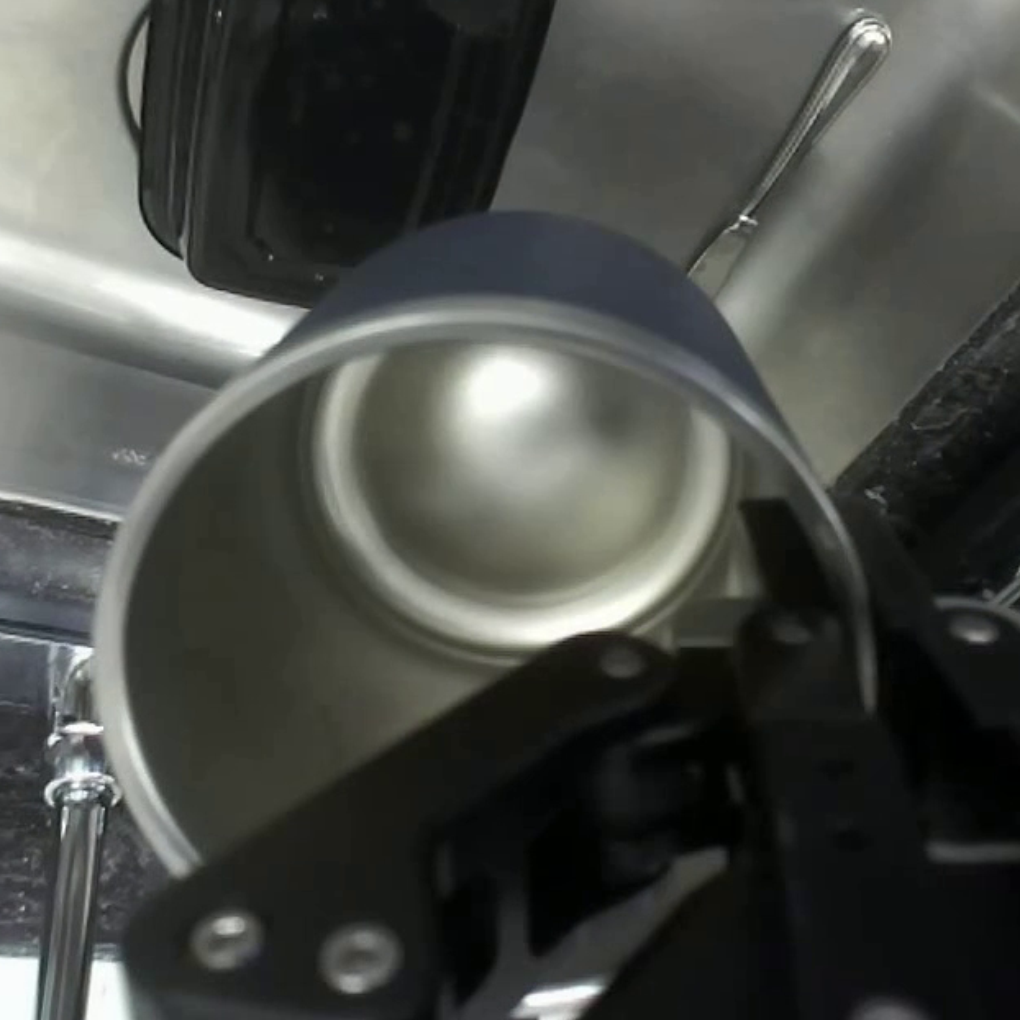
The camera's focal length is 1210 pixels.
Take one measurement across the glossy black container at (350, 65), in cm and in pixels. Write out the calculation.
True span ~ 14.6 cm
Edges: (150, 43), (528, 85)
Apparent span = sqrt((528 - 150)**2 + (85 - 43)**2) = 380 px
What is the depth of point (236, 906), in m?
0.09
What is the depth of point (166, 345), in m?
0.58
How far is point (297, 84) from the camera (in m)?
0.44
